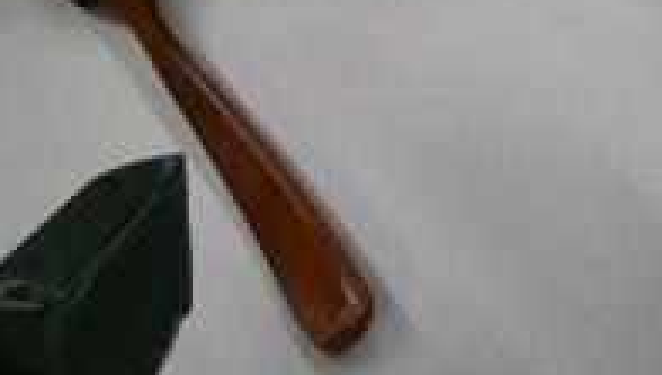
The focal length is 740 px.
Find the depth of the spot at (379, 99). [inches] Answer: 7.1 in
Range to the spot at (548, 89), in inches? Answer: 6.8 in
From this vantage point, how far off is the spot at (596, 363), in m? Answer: 0.135 m
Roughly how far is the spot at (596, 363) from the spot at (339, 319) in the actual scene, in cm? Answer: 4.9 cm
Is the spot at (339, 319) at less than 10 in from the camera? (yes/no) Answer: yes
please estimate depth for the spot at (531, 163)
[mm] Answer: 162 mm
